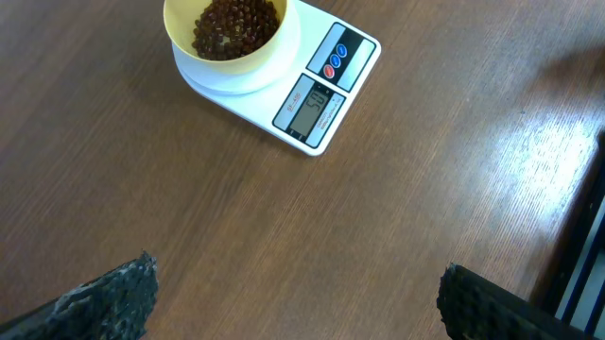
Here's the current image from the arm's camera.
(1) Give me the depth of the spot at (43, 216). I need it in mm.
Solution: 344 millimetres
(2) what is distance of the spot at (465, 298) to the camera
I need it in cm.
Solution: 9 centimetres
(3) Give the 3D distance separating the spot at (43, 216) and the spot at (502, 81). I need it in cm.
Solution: 54 centimetres
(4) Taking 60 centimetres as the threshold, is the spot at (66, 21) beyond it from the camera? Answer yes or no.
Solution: No
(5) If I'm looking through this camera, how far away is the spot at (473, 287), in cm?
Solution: 8 centimetres
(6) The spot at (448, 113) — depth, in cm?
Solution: 34 centimetres
